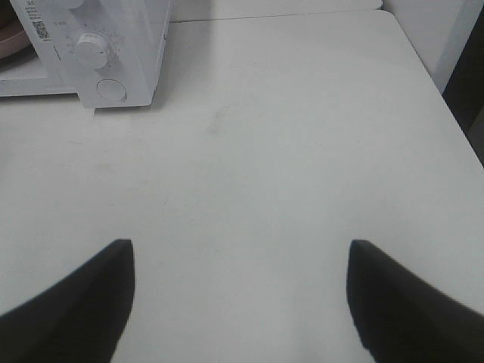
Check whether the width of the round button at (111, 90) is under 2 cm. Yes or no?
no
